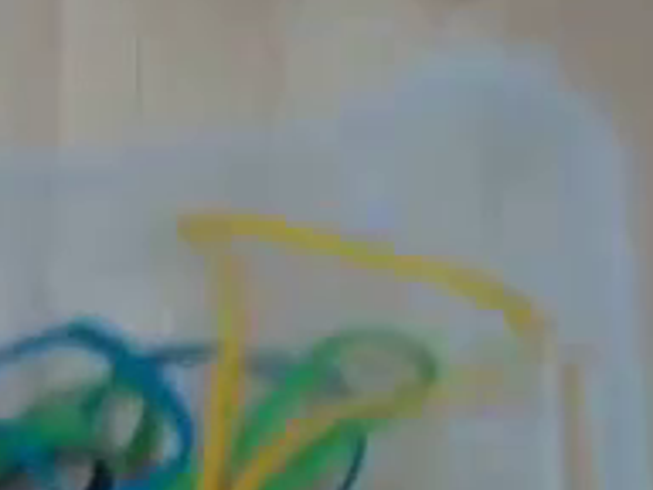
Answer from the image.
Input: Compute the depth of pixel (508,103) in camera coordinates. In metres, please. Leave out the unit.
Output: 0.258
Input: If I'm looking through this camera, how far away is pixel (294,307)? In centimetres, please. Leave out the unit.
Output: 24.3
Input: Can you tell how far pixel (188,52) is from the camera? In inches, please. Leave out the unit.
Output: 10.0
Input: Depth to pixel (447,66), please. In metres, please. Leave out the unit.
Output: 0.259
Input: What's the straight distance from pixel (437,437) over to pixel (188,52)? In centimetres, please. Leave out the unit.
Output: 10.1
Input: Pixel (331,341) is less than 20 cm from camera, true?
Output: No
